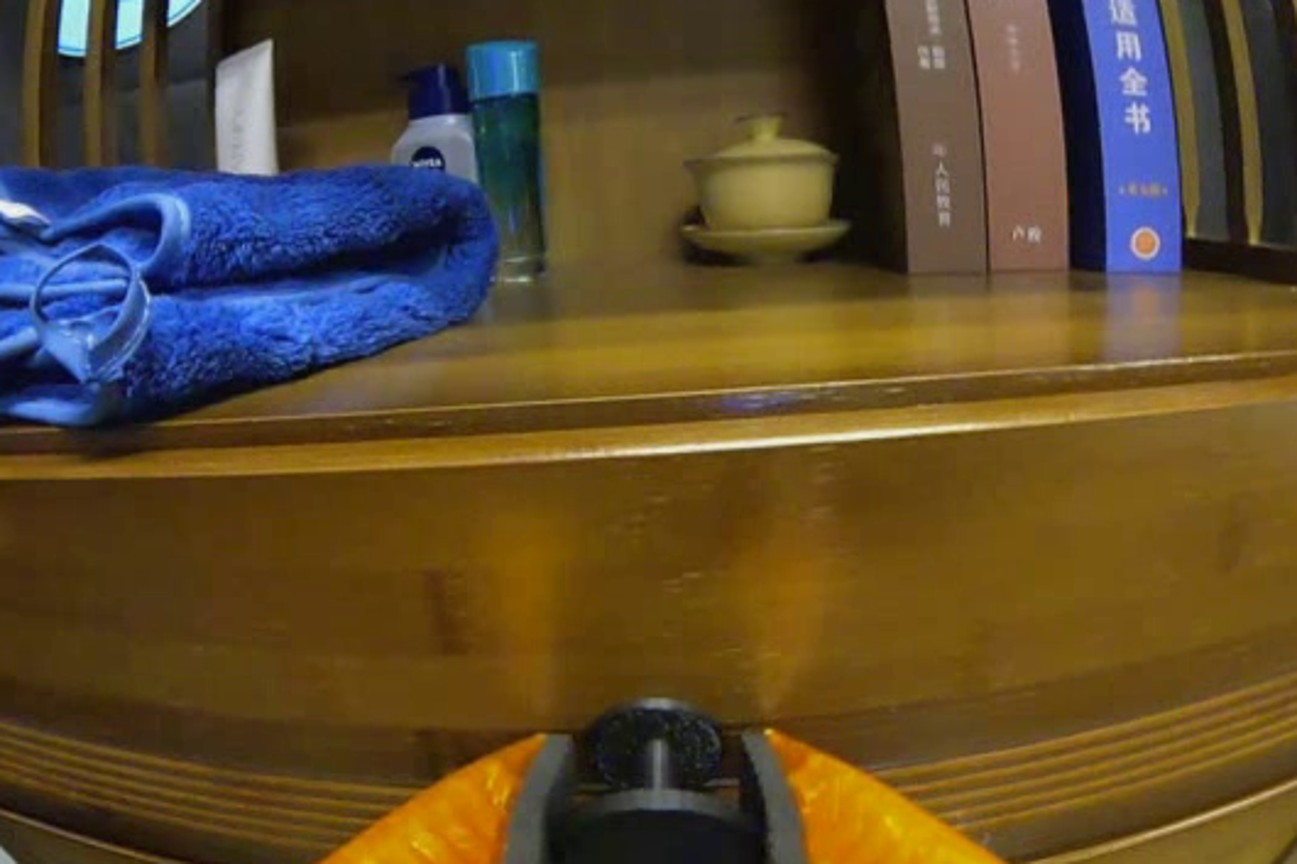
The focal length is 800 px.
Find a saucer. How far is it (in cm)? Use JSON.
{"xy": [767, 245], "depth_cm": 38.5}
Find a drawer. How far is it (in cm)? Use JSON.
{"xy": [669, 578], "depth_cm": 12.4}
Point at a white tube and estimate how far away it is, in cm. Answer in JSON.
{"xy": [250, 108], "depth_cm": 36.8}
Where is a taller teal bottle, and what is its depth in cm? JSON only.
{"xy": [507, 157], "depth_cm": 38.4}
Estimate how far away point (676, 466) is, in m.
0.120
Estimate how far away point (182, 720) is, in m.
0.131
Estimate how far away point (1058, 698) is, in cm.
13.1
